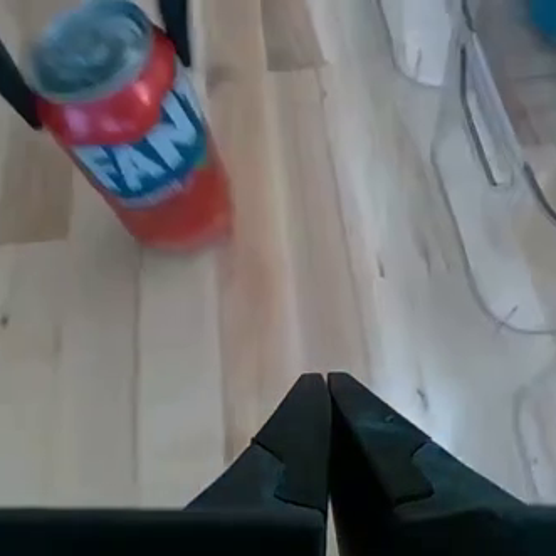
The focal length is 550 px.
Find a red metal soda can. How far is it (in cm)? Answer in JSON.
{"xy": [120, 110], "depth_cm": 20.7}
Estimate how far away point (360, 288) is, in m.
0.30
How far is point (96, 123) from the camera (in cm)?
20.9
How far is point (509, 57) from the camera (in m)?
0.36
